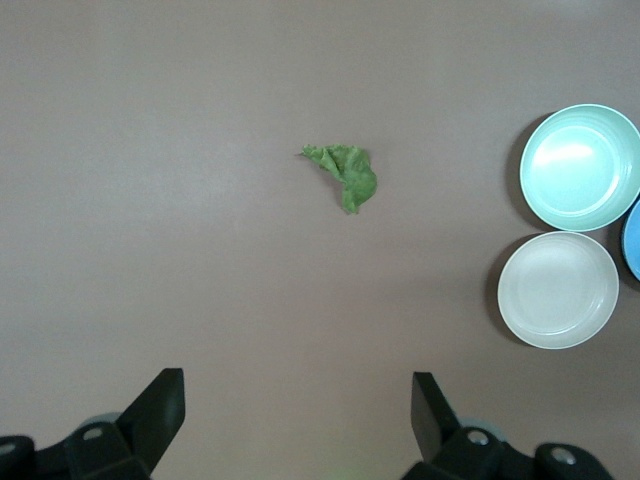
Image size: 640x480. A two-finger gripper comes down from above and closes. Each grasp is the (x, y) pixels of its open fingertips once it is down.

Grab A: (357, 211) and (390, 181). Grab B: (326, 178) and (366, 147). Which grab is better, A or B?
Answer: B

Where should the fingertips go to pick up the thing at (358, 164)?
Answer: [[328, 181], [370, 150]]

